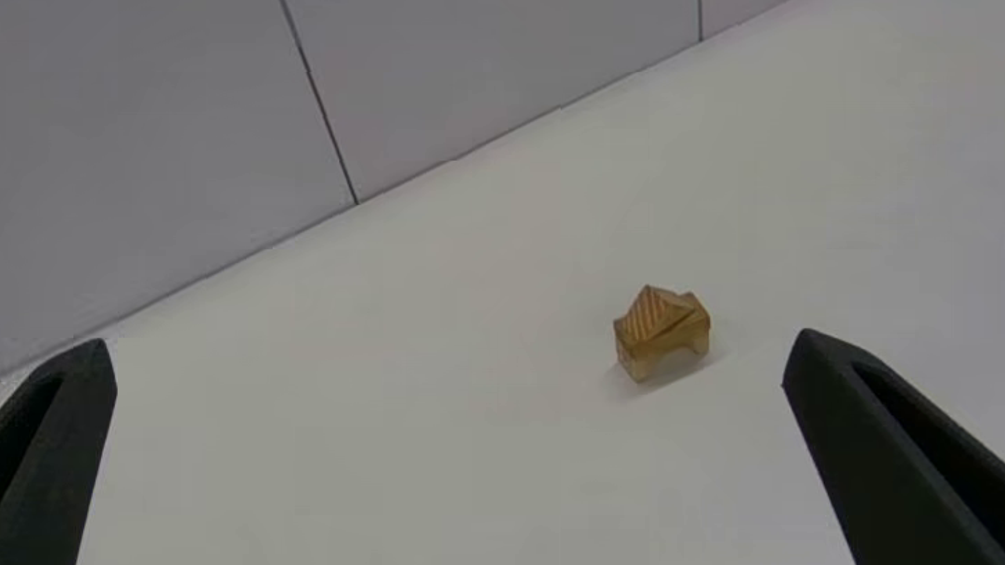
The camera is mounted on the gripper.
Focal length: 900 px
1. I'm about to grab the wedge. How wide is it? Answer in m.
Approximately 0.067 metres
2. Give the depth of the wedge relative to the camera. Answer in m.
Approximately 0.630 metres
